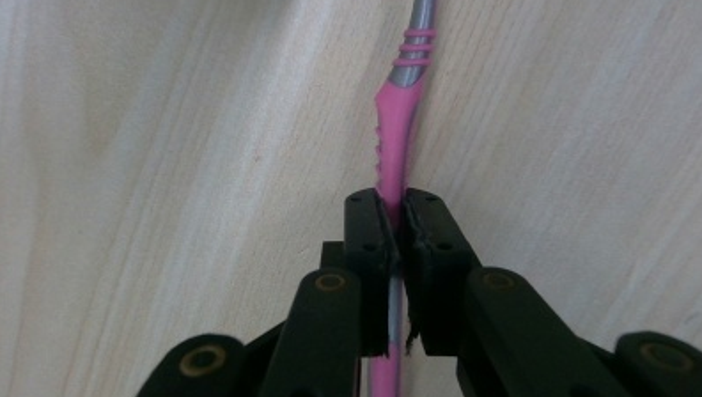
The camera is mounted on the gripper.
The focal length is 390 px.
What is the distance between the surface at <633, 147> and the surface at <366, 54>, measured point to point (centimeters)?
It comes to 8.1 centimeters.
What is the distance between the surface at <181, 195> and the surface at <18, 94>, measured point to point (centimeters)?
It comes to 5.8 centimeters.
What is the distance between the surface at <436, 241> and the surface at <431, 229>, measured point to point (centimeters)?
It comes to 0.4 centimeters.
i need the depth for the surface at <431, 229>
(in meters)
Somewhere near 0.080 meters.
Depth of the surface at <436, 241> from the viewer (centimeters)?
Roughly 7.6 centimeters from the viewpoint.
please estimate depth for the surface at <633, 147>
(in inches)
Looks like 4.2 inches.
